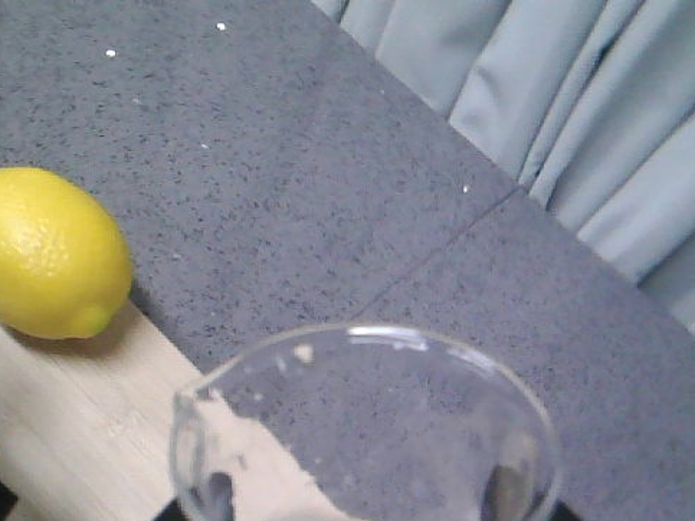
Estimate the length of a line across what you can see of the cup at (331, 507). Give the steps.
Physical size: about 5.0 cm
Edge pixels: (182, 507), (551, 507)
Size in the image = 551 - 182 = 369 px
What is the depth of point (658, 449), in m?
0.45
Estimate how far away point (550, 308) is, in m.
0.49
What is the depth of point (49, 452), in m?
0.30
